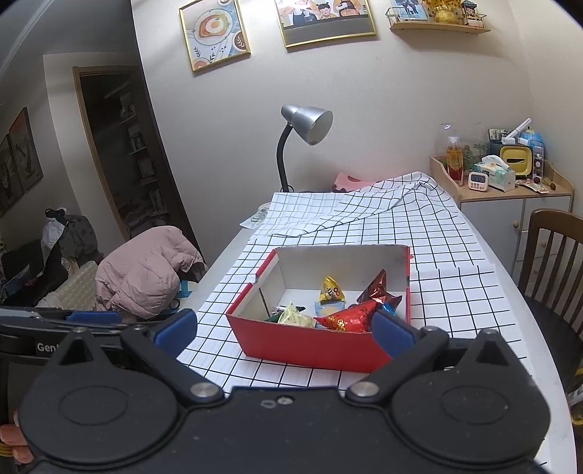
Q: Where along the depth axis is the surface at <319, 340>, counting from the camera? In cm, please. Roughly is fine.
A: 36 cm
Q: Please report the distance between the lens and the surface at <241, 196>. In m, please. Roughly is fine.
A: 1.30 m
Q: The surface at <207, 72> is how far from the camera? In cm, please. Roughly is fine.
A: 102 cm
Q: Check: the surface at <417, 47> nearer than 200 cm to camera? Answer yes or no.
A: yes
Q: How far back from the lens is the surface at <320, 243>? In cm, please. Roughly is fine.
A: 77 cm
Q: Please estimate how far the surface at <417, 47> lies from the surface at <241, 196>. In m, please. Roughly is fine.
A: 1.08 m
